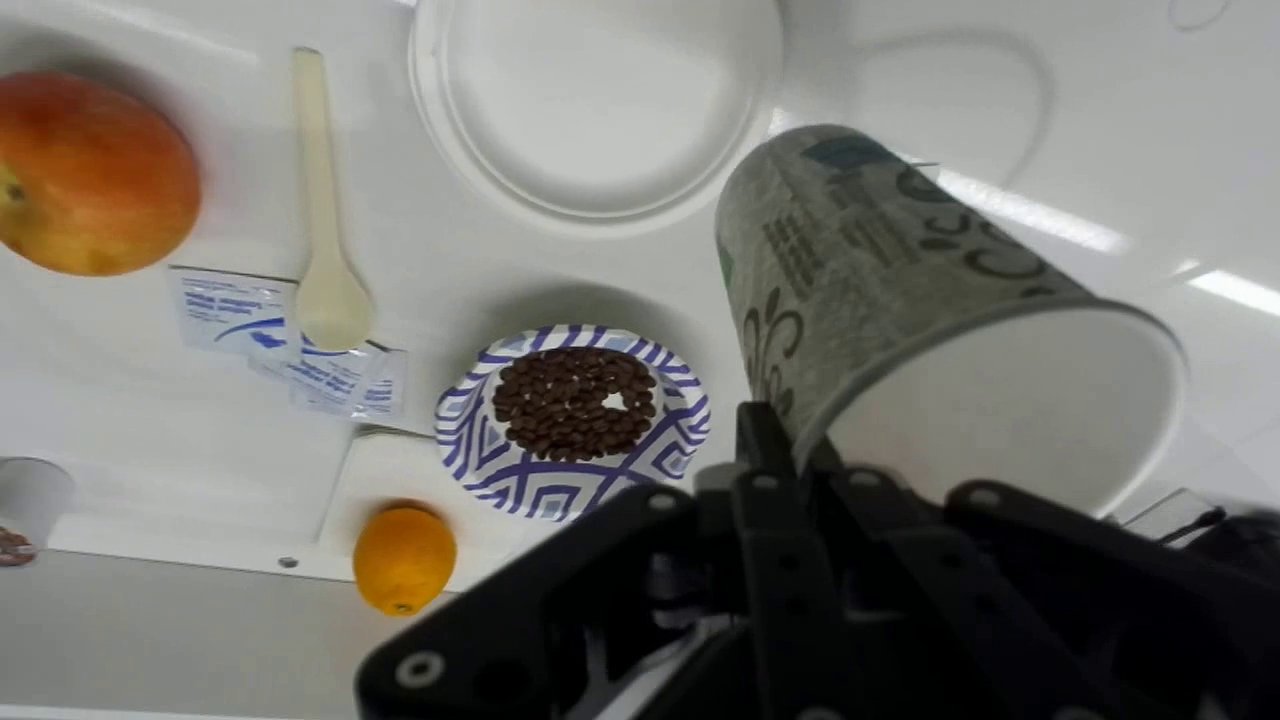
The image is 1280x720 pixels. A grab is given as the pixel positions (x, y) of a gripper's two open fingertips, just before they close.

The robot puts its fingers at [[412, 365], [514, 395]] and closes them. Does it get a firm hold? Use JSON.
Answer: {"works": true}

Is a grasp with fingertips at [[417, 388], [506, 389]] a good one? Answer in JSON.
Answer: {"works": true}

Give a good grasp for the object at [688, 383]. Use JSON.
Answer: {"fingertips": [[589, 406], [724, 368]]}

